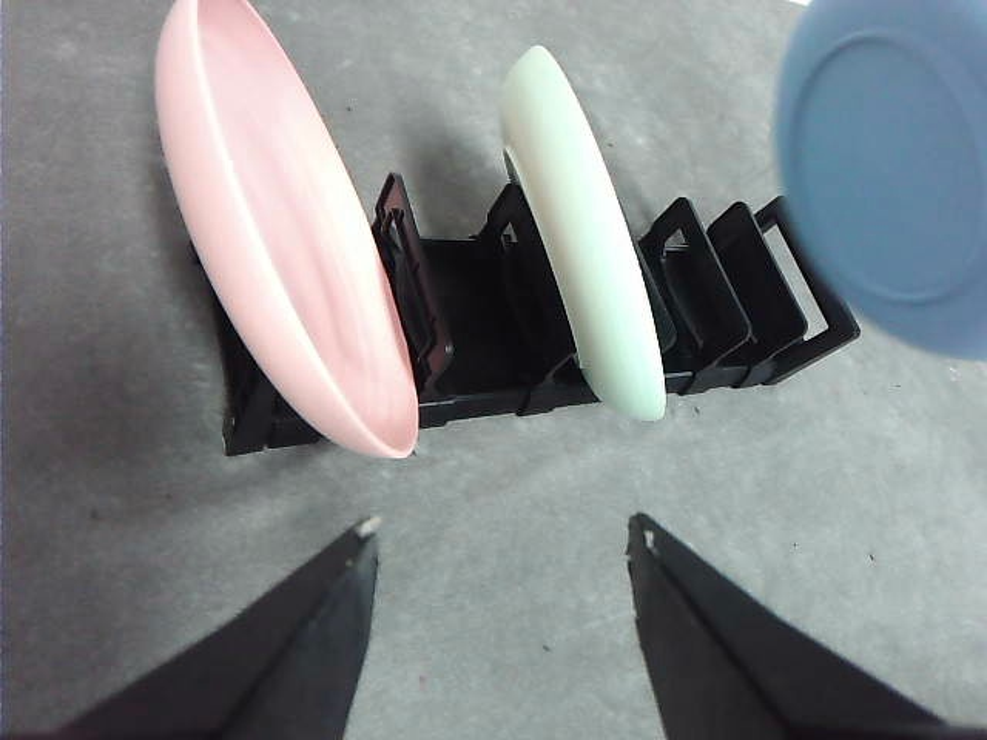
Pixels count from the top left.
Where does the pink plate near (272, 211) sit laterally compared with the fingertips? 10.2 centimeters to the left
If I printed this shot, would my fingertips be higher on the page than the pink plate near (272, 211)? No
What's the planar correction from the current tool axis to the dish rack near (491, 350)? 0.9 centimeters to the left; 6.2 centimeters down
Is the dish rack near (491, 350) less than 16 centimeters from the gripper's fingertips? No
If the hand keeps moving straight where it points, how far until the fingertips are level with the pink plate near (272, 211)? 20.3 centimeters
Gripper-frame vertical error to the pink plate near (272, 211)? 2.9 centimeters up
